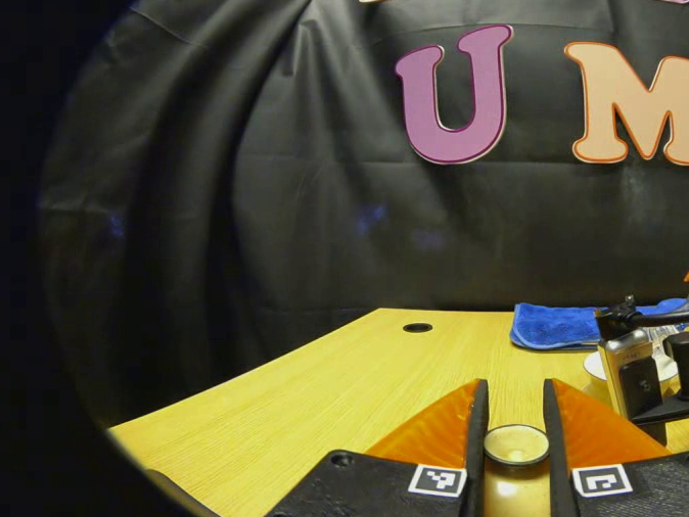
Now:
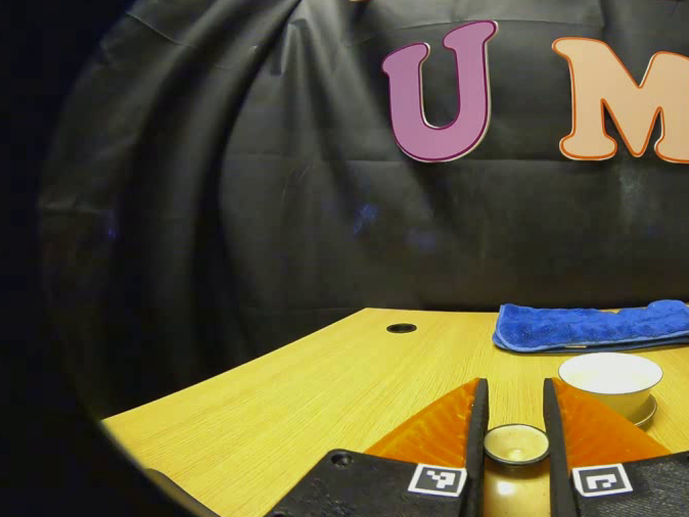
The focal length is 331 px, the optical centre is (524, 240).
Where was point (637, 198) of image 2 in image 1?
[647, 200]
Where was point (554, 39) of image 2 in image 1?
[566, 43]
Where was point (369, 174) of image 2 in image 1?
[383, 175]
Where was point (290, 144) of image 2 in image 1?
[304, 145]
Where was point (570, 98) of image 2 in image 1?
[582, 102]
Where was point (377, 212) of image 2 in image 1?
[391, 213]
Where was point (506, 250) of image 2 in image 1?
[520, 251]
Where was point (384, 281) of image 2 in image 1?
[399, 281]
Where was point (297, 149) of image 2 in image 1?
[311, 150]
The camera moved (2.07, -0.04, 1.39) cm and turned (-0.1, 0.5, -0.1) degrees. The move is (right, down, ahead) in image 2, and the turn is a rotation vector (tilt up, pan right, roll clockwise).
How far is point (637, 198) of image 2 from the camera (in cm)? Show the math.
Match in image 1: (647, 200)
Lens distortion: too large to triangulate
Depth by eye ~ 61.1 cm
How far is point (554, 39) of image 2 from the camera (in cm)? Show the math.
Match in image 1: (566, 43)
Lens distortion: too large to triangulate
Depth by eye ~ 56.7 cm
